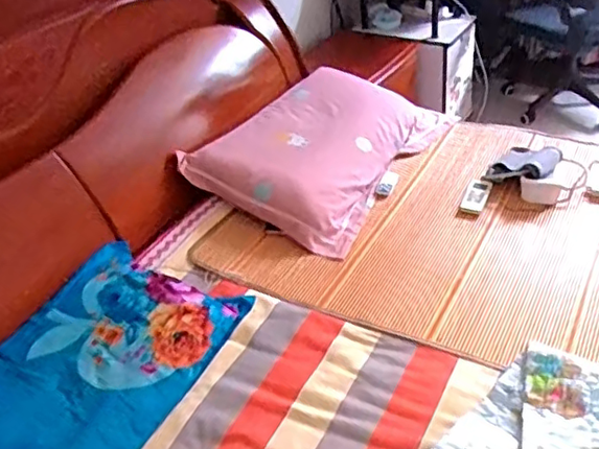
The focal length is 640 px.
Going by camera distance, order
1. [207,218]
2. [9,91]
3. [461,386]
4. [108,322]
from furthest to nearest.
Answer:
[207,218] > [9,91] > [108,322] > [461,386]

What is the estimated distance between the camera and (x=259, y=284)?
1.445 metres

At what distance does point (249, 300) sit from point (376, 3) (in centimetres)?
171.3

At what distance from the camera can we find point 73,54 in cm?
153.5

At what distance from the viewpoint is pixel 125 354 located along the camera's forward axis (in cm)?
123.5

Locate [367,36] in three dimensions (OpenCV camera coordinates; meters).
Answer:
(0.288, -0.799, 2.690)

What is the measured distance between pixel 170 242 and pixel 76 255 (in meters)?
0.232

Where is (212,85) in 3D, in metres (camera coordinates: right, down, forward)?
(-0.261, -0.421, 1.946)

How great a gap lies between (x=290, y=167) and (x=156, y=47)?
508mm

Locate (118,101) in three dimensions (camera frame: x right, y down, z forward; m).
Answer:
(-0.462, -0.315, 1.668)

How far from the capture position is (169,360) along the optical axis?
1238 mm

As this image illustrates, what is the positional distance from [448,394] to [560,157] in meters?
0.818

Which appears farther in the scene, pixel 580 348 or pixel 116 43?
pixel 116 43

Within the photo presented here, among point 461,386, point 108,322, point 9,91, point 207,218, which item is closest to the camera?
point 461,386

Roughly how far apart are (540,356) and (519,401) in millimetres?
103

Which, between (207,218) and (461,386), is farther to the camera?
(207,218)

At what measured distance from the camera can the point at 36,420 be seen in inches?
44.39

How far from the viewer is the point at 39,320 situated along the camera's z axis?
1.303m

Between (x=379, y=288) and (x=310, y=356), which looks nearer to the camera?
(x=310, y=356)

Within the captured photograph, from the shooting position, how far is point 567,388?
106.8cm

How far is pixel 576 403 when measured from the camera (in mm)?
1045

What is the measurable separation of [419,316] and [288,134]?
2.115 feet

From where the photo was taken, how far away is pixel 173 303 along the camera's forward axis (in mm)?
1305
